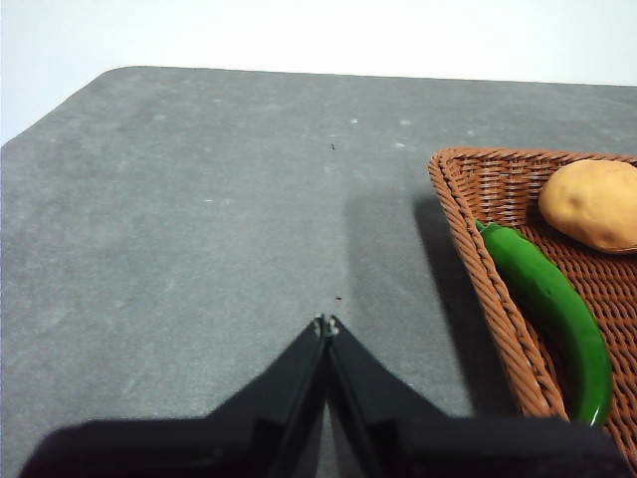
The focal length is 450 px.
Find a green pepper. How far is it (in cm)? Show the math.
Position in the image: (553, 304)
Edges: (514, 229), (607, 418)
Span in pixels = sqrt((607 - 514)^2 + (418 - 229)^2) = 211 px
Actual span ≈ 12.6 cm
Distance = focal length * actual span / span in pixels = 450 * 12.6 / 211 = 26.9 cm
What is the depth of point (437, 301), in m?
0.31
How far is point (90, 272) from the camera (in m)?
0.31
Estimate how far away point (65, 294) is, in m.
0.30
